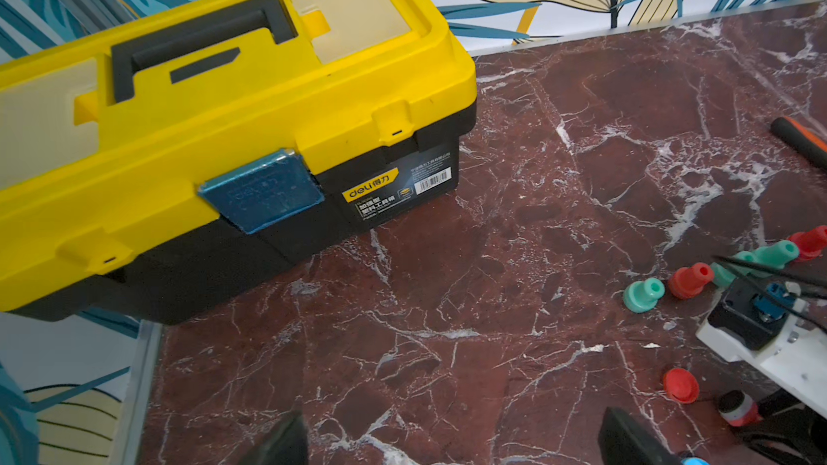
Turn this photo 90° to the right: does the red cap at (680, 382) end up above or below the black handle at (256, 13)?

Below

Mirror the photo across its vertical centre line. From the black handle, which way is the red cap at (680, 382) now, left or right?

Left

If you pan a magnifier downward starting at the photo's top edge, which of the black handle or the red cap at (680, 382) does it pass over first?

The black handle

